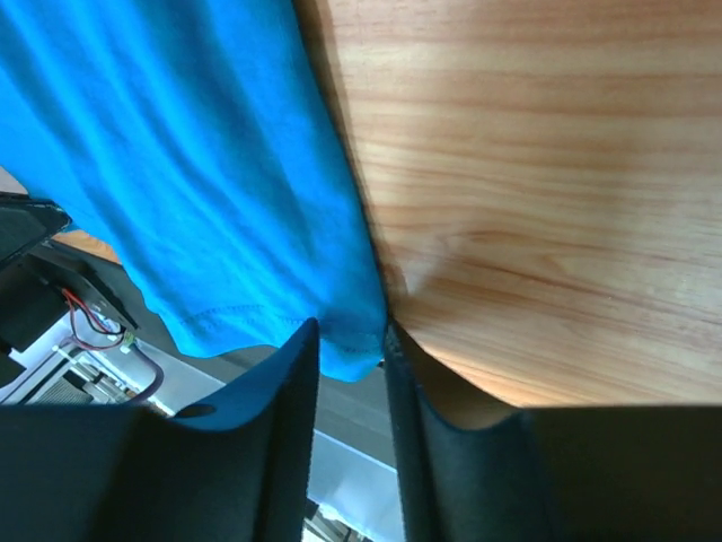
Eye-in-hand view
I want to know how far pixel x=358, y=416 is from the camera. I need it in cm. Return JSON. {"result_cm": 23.0}
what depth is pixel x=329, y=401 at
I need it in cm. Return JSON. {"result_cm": 23.5}
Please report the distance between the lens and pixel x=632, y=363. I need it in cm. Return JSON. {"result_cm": 10.0}
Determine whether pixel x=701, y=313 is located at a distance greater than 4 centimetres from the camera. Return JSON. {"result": true}
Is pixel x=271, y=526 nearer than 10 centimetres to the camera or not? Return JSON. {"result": true}
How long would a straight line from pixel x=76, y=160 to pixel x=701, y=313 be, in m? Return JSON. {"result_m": 0.176}
